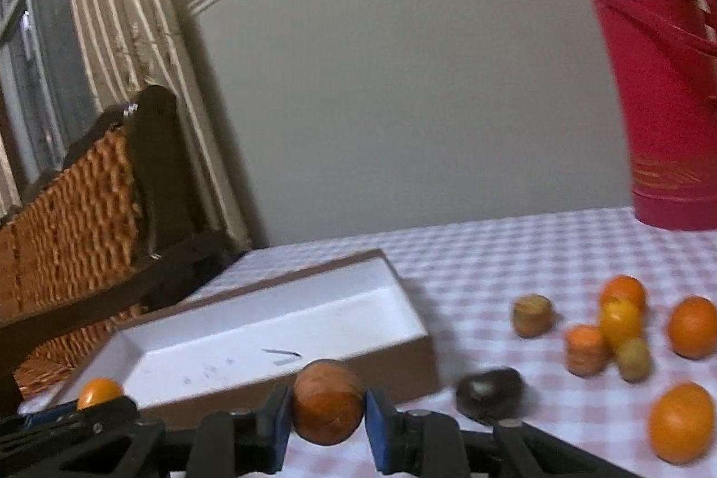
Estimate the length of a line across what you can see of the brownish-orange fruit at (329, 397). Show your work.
Actual size ≈ 2.9 cm
Edge pixels: (329, 359), (329, 446)
Size in the image = 446 - 359 = 87 px
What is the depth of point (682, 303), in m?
0.198
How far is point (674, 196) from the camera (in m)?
0.339
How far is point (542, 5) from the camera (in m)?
0.424
